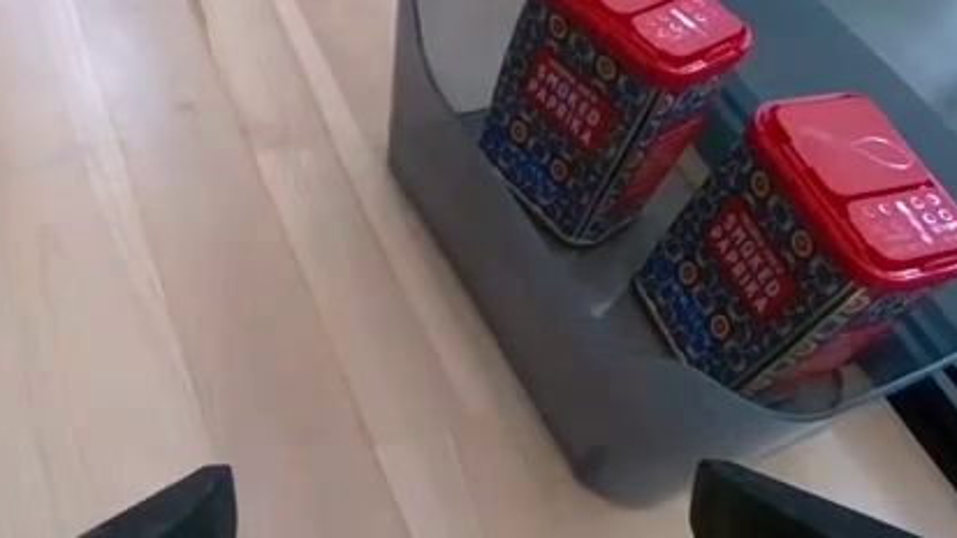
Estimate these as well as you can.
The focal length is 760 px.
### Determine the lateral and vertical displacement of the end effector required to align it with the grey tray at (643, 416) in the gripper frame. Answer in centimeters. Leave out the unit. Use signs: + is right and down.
+5.7, +2.2

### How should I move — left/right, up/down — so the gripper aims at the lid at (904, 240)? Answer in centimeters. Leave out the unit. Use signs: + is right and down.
+12.8, -2.1

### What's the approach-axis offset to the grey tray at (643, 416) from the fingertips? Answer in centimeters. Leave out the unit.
8.7

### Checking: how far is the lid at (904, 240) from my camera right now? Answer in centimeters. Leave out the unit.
19.9

